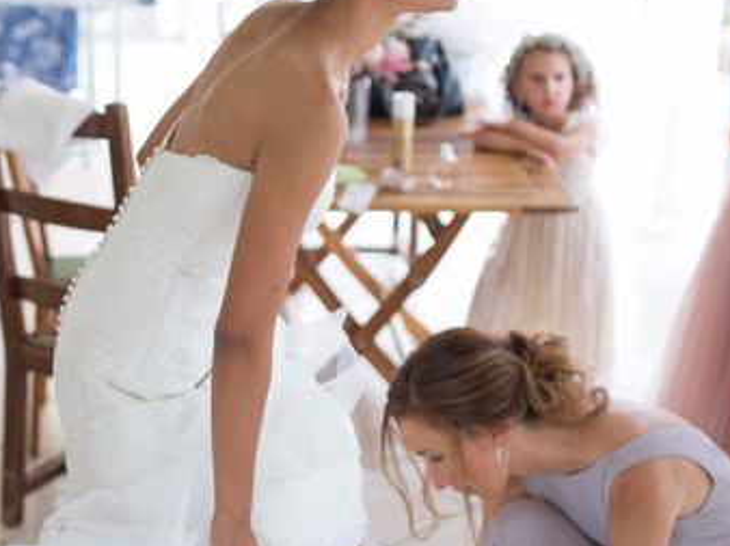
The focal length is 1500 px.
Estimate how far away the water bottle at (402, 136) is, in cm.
378.3
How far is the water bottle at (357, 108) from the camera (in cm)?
414.1
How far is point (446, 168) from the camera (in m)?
3.765
